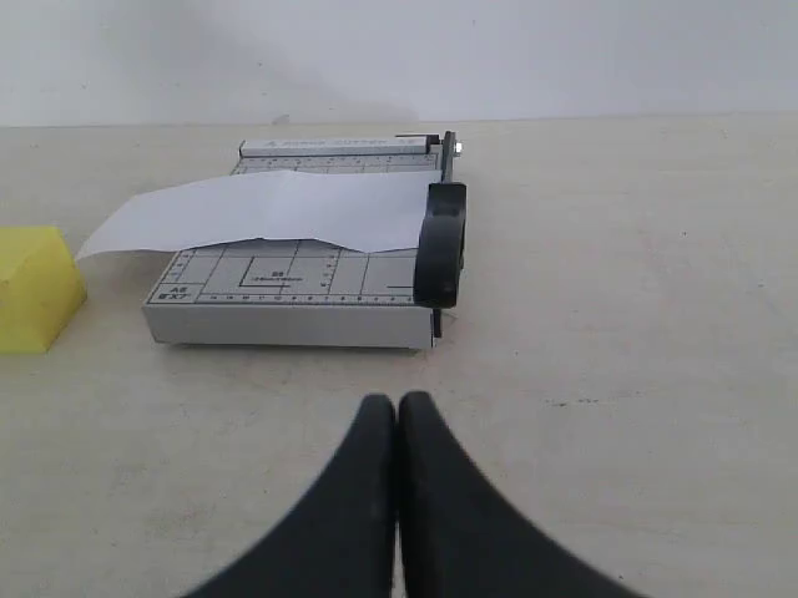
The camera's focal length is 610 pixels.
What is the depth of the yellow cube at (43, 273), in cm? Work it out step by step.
Physical size ≈ 8.2 cm
Endpoints: (43, 227), (43, 351)
Size in pixels = 351 − 227 = 124 px
Distance from the camera = focal length × physical size / size in pixels = 610 × 8.2 / 124 = 40.3 cm
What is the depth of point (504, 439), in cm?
32.2
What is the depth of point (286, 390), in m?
0.360
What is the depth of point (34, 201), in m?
0.579
